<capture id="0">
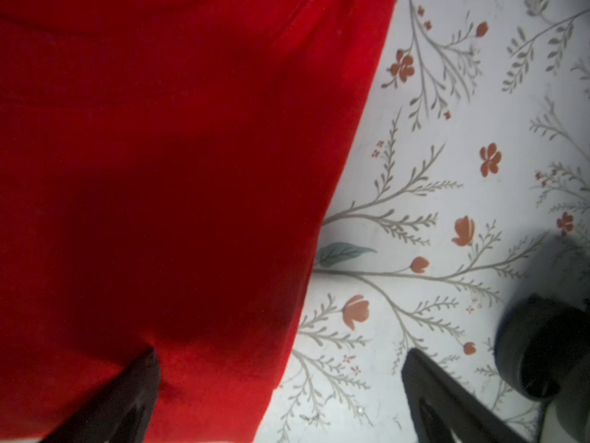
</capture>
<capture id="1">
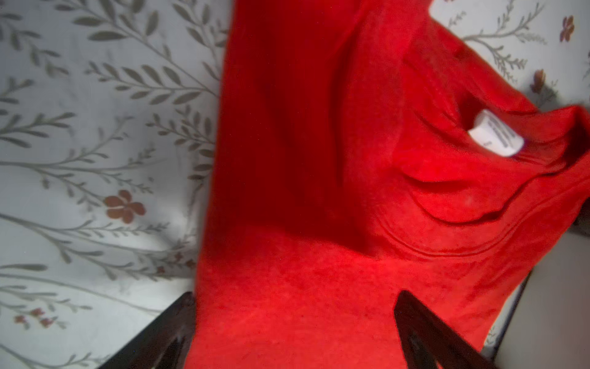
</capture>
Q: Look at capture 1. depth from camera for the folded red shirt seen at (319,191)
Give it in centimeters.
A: 9.9
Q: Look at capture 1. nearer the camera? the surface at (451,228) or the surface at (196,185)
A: surface at (196,185)
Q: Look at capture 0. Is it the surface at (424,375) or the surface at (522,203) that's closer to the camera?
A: surface at (424,375)
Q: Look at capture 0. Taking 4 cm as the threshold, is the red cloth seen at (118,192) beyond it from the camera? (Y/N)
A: Y
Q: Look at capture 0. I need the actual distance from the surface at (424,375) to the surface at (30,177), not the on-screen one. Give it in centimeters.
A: 13.3
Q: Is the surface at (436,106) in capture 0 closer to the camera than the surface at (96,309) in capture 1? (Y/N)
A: N
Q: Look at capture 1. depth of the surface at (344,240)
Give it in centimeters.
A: 10.7
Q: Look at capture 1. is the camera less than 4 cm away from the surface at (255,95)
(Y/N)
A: N
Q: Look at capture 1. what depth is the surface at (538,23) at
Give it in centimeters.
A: 14.2
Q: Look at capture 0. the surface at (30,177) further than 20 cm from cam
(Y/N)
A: N
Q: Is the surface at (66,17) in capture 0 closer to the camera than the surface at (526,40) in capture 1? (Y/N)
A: Y
